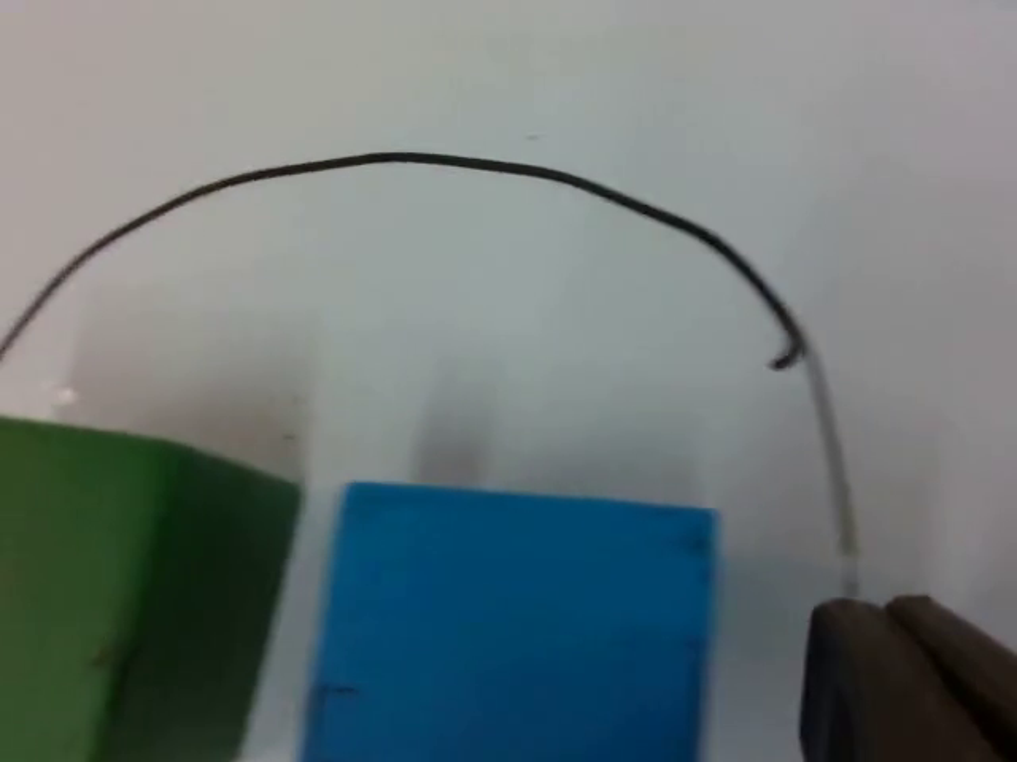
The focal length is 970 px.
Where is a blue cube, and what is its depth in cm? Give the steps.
Position in the image: (502, 627)
Opposite edges: (323, 620), (708, 648)
Size in the image = sqrt((708 - 323)^2 + (648 - 620)^2) = 386 px
Actual size: about 4.8 cm
Depth = focal length * actual size / size in the image = 970 * 4.8 / 386 = 12.1 cm
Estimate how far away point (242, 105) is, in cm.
20.7
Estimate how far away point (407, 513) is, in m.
0.126
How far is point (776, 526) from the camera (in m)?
0.169
